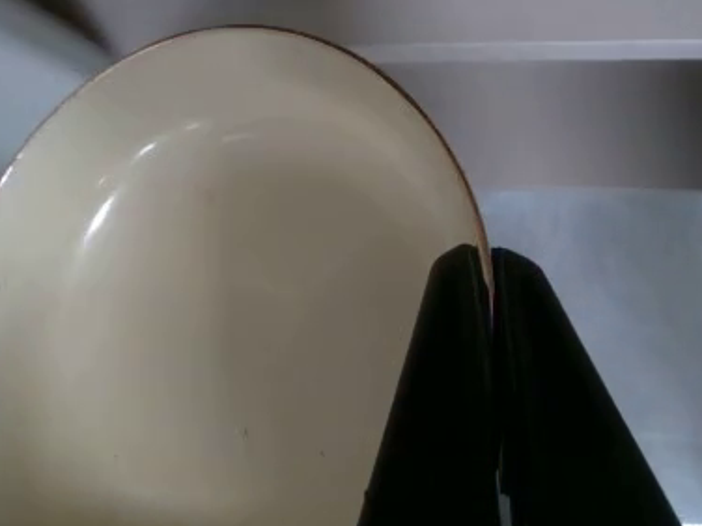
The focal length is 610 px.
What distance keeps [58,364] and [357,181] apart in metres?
0.092

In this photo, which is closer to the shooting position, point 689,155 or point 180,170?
point 180,170

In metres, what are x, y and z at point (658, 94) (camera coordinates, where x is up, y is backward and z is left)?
(0.147, -0.501, -0.264)

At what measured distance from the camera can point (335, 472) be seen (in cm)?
15.3

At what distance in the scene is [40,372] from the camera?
170 millimetres

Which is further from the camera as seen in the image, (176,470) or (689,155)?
(689,155)

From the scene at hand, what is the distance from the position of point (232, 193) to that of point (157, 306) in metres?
0.037

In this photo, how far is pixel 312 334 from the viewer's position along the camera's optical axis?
0.536ft

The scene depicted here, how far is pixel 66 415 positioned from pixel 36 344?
0.80 inches

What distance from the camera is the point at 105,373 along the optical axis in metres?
0.173

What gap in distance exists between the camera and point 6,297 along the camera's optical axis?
0.171m

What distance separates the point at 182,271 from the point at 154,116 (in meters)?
0.042

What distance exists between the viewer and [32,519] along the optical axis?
15.6cm

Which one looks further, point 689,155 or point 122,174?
point 689,155

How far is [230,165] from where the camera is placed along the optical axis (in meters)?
0.175

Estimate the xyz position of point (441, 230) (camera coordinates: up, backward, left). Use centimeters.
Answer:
(0.8, -14.5, -2.2)

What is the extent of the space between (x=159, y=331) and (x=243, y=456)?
0.136ft

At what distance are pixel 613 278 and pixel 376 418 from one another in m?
0.542

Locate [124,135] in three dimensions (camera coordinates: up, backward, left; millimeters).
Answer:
(35, -178, 61)

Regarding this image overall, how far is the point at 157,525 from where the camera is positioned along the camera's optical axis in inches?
6.25

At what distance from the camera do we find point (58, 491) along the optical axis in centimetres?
16.1
